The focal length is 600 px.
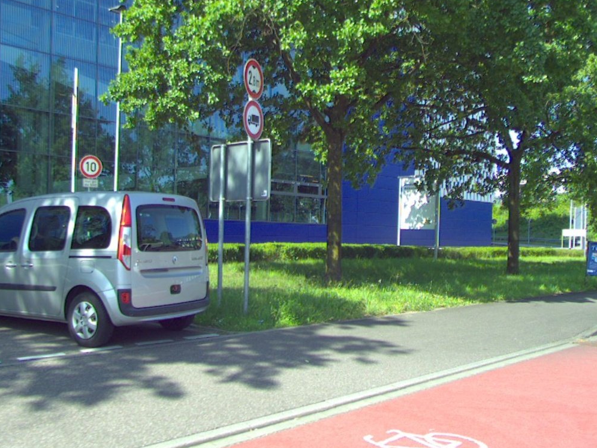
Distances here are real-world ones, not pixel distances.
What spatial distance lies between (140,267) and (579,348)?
6.00m

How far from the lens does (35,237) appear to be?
7.29 meters

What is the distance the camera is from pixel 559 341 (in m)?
9.06

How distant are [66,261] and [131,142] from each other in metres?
55.3

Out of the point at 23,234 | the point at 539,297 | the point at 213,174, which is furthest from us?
the point at 539,297

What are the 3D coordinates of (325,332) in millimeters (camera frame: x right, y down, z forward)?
(366, 1458, 8332)

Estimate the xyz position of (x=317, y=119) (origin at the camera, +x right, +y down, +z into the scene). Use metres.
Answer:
(0.45, -2.60, 15.47)

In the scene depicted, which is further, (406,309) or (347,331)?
(406,309)

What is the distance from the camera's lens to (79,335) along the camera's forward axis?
6721 millimetres

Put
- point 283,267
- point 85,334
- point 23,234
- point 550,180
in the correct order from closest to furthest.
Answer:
point 85,334 < point 23,234 < point 283,267 < point 550,180

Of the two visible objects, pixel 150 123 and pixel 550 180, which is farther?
pixel 550 180

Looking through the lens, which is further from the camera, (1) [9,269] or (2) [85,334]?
(1) [9,269]

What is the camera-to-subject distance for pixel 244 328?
821 centimetres

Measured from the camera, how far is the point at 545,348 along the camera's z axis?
858cm

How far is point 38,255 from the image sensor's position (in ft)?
23.0

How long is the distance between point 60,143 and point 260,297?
4054 centimetres

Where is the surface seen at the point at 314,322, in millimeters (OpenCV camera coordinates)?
(224, 1430, 9018)

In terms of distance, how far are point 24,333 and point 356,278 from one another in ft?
40.3

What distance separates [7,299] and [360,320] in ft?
16.8

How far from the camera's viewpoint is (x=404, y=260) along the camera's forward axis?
25.5 metres

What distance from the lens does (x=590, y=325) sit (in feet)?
33.4

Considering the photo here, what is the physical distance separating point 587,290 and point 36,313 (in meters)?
13.5

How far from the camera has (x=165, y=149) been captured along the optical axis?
182 ft
